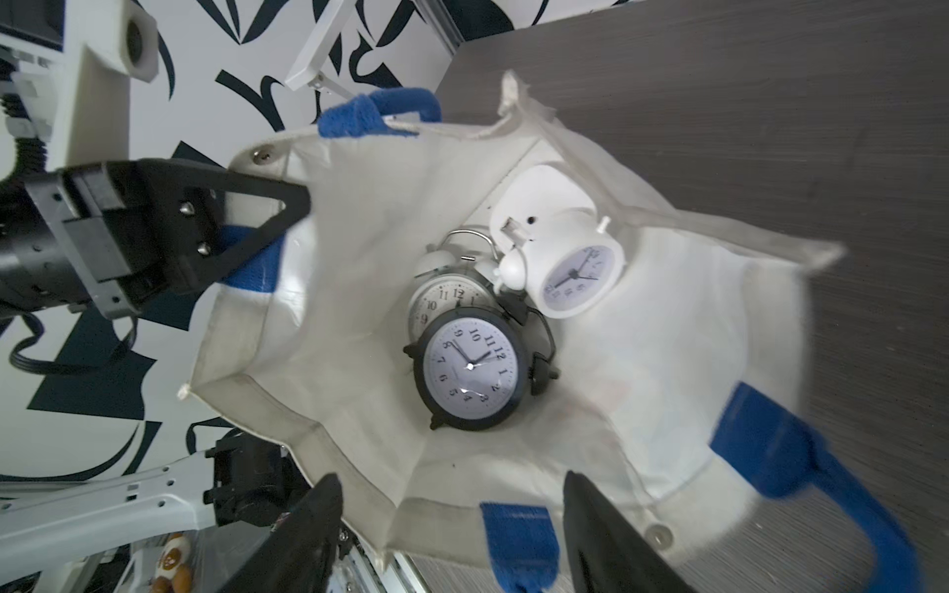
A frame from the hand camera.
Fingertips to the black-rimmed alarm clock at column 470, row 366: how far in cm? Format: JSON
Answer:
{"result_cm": 19.1}
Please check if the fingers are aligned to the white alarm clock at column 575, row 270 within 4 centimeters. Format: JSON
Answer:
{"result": false}
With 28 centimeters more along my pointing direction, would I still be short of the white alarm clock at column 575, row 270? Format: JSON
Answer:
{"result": false}
